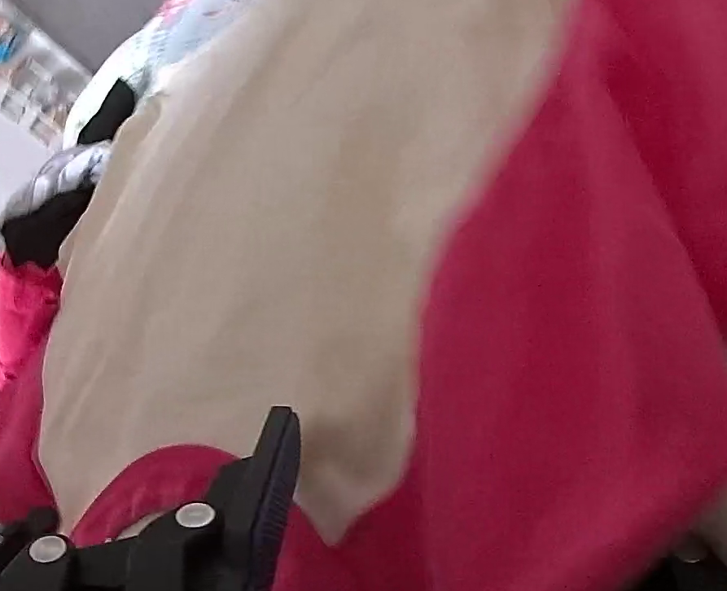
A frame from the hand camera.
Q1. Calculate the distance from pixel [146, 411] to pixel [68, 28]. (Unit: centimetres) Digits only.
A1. 312.2

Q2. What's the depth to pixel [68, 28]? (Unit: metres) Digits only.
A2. 2.307

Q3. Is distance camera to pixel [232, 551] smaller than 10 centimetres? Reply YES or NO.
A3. YES.

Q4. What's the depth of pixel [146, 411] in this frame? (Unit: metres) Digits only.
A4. 0.213

